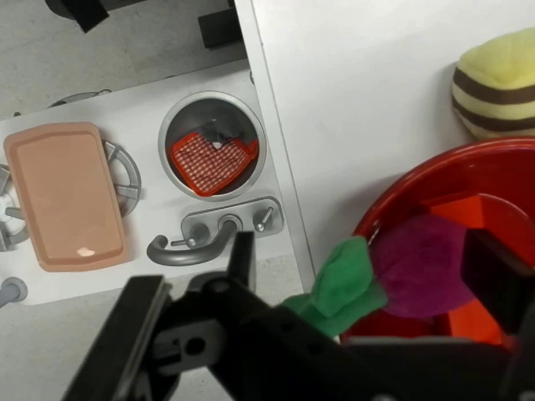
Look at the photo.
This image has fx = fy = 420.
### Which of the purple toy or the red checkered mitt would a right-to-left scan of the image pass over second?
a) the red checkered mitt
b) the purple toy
a

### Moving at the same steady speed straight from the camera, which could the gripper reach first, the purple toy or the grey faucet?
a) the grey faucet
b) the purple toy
b

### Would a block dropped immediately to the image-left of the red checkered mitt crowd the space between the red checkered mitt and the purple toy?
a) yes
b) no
b

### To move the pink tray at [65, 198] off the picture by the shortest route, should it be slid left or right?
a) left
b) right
a

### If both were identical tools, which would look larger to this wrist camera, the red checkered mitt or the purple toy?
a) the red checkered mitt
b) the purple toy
b

